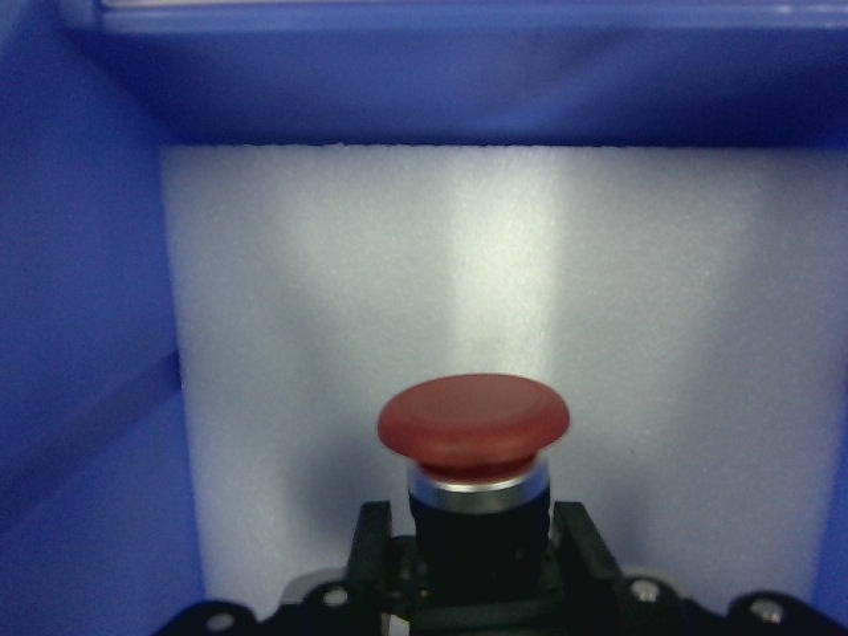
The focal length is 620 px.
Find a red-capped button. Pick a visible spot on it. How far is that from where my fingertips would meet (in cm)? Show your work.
Where the fingertips would meet: pixel (472, 539), depth ≈ 16.0 cm
Red-capped button: pixel (478, 424), depth ≈ 13.3 cm
Ahead = object depth - fingertip depth = 13.3 - 16.0 = -2.7 cm
Right of the fingertips ≈ -0.1 cm
Down from the fingertips ≈ -3.5 cm
Total distance = √(ahead² + right² + down²) = √((-2.7)² + (-0.1)² + (-3.5)²) = 4.4 cm
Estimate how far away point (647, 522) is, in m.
0.176
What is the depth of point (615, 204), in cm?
15.8
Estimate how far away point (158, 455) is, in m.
0.163
